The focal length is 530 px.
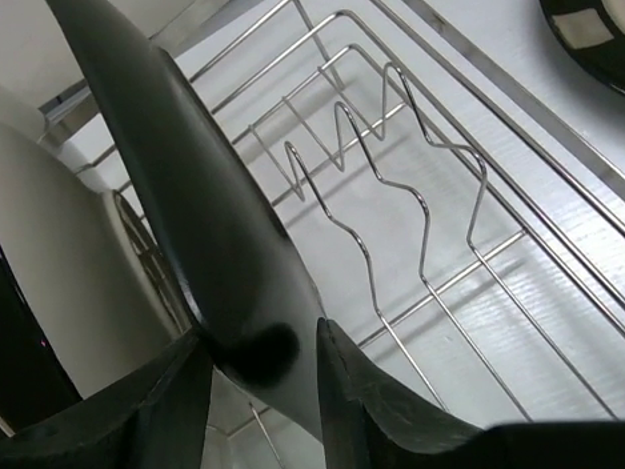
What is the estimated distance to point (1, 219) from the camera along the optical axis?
0.473ft

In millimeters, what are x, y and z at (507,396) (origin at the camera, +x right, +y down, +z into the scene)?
(100, 83, 271)

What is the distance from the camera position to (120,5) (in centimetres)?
44.8

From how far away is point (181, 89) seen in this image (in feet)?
0.494

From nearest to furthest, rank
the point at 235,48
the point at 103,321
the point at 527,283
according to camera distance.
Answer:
1. the point at 103,321
2. the point at 527,283
3. the point at 235,48

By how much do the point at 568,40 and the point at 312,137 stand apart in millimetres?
162

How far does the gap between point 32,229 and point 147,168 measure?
0.060 meters

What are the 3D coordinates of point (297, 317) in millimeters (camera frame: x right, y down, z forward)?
(-4, 24, 149)

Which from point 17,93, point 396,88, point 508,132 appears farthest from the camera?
point 17,93

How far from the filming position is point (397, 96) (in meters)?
0.360

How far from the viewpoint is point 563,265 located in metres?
0.278

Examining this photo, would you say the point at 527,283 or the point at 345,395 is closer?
the point at 345,395

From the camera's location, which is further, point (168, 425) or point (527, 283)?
point (527, 283)

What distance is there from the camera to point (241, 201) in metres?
0.143

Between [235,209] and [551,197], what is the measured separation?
22.3cm

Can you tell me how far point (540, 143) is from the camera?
31.3 cm

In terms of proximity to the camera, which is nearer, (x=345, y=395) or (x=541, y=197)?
(x=345, y=395)

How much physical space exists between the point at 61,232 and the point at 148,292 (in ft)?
0.152

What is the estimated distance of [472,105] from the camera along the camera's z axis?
1.105 feet

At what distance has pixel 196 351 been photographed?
118mm

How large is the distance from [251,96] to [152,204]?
30.7cm

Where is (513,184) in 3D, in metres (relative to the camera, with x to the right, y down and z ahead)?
(0.113, -0.028, 0.305)

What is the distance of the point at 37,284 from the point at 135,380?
0.064m
